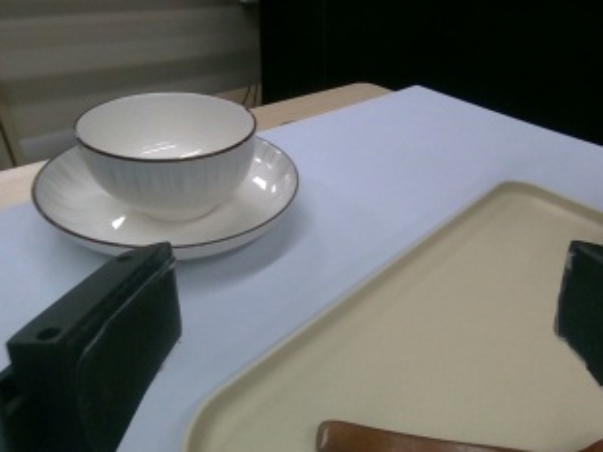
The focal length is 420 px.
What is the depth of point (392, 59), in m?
1.435
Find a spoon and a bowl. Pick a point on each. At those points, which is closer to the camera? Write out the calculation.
Spoon: pixel (353, 443), depth ≈ 18.2 cm
Bowl: pixel (165, 140), depth ≈ 32.5 cm
Depths: 18.2 < 32.5
Closer: spoon
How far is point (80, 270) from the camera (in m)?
0.262
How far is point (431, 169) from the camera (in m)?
0.437
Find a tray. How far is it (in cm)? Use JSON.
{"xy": [433, 357], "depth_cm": 23.5}
